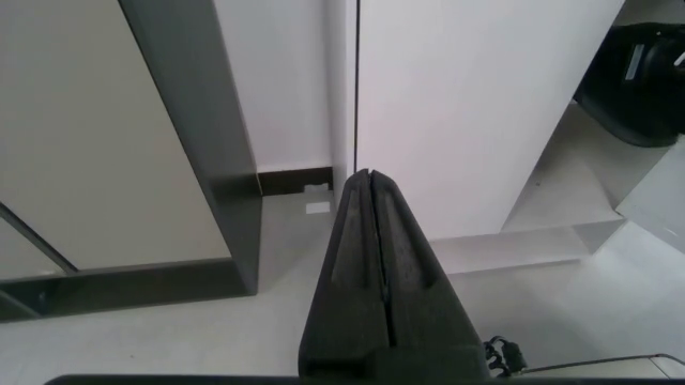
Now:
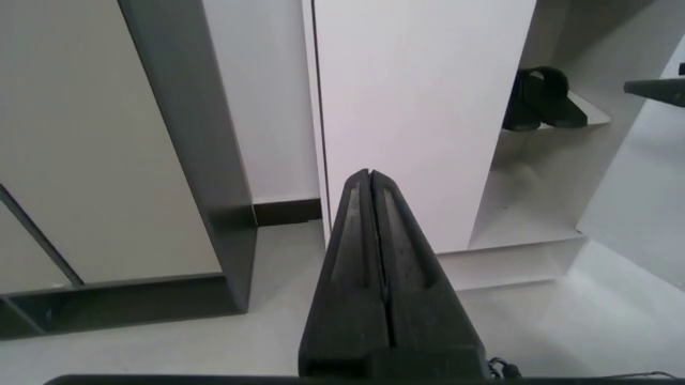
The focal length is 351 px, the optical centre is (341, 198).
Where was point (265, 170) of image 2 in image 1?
[272, 136]
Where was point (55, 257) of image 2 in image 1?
[40, 245]
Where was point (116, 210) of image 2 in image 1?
[106, 196]
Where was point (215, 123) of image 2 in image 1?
[216, 87]
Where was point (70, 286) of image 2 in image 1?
[61, 272]
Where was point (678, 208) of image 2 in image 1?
out of view
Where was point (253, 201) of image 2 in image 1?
[257, 170]
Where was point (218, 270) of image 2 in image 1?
[226, 253]
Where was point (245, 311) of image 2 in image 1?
[255, 292]
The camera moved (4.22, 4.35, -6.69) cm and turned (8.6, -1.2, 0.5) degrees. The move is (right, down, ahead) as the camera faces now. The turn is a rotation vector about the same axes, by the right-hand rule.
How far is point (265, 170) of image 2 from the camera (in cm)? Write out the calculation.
In image 1: (272, 136)
Lens distortion: small
With the camera's turn undone = (272, 136) rotated by (-8.6, 1.2, -0.5) degrees = (280, 190)
Shift in y = 190 - 170 = 20 px
Pixels from centre = 190 - 198 = -8 px
Depth = (focal length * move down - pixels from centre * move ahead) / shift = (351 * 4.35 - (-8) * (-6.69)) / 20 = (1526.85 - 53.52) / 20 = 1473.33 / 20 = 73.7 cm
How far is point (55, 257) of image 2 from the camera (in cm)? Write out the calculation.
In image 1: (40, 245)
Lens distortion: small
With the camera's turn undone = (40, 245) rotated by (-8.6, 1.2, -0.5) degrees = (44, 301)
Shift in y = 301 - 257 = 44 px
Pixels from centre = 301 - 198 = 103 px
Depth = (focal length * move down - pixels from centre * move ahead) / shift = (351 * 4.35 - 103 * (-6.69)) / 44 = (1526.85 - (-689.07)) / 44 = 2215.92 / 44 = 50.4 cm
